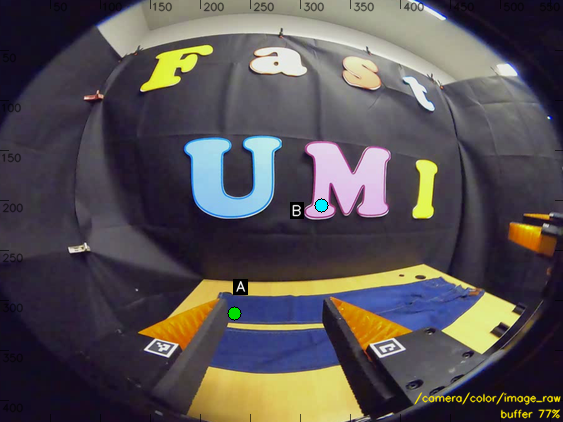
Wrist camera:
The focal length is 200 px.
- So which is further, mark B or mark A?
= mark B
